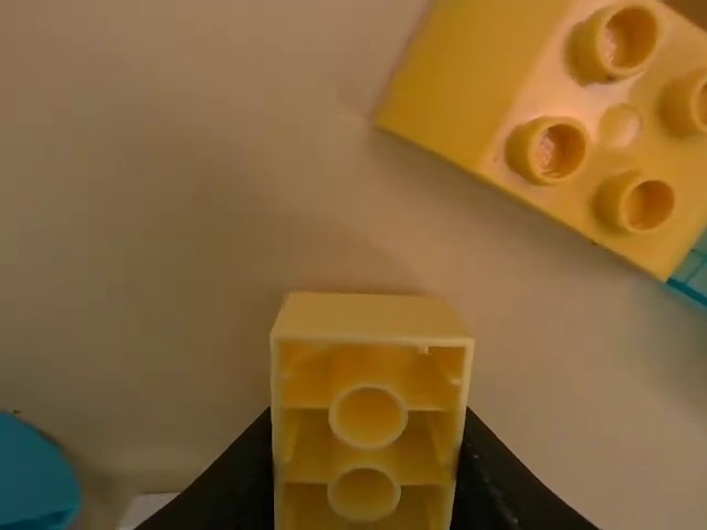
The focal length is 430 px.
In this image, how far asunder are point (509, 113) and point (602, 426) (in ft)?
0.270

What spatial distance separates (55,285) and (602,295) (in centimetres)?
11.6

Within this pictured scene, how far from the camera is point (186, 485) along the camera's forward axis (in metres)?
0.106

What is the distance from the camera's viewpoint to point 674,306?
94mm

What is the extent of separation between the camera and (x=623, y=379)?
3.91 inches

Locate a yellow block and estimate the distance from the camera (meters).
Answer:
(371, 319), 0.076 meters

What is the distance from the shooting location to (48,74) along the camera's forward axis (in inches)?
3.03

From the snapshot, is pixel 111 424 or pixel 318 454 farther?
pixel 111 424

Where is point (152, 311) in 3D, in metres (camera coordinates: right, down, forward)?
(-0.045, 0.009, 0.091)

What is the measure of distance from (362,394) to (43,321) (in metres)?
0.071

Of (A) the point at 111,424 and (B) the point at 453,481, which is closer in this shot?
(B) the point at 453,481

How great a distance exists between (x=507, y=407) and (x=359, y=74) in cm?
8.0

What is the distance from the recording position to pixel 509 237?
0.088 m

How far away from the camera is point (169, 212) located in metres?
0.085

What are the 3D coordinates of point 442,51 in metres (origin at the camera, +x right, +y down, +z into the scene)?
(0.012, -0.033, 0.065)

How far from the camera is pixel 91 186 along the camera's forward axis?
83 millimetres

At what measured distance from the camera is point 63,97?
7.8cm
